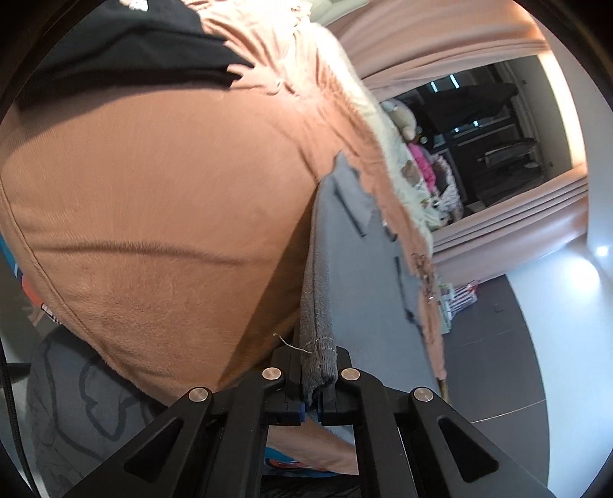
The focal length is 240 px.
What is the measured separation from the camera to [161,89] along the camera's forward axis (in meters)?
0.170

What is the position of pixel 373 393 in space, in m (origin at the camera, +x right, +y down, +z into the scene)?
(0.021, 0.041, 0.066)

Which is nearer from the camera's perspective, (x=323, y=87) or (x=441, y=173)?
(x=323, y=87)

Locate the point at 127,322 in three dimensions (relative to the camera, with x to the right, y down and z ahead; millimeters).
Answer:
(-111, 35, 111)

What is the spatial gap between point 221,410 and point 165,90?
30.1 centimetres

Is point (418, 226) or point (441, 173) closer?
point (418, 226)

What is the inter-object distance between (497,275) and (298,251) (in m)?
2.234

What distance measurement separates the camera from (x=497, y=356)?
4.210 feet

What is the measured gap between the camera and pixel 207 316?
16.2 cm

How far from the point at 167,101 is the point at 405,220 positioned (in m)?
1.077

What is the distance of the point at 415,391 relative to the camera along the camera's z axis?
0.064 meters

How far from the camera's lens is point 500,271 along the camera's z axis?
5.296 ft

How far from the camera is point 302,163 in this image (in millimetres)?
393

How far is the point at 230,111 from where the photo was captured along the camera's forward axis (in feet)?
0.870

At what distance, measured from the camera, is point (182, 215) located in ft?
0.557

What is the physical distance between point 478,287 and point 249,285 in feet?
7.618

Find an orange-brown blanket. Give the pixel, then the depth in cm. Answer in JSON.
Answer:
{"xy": [153, 191], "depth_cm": 15.1}

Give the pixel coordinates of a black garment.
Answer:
(127, 49)

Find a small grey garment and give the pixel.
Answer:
(364, 276)

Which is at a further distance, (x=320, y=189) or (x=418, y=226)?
(x=418, y=226)
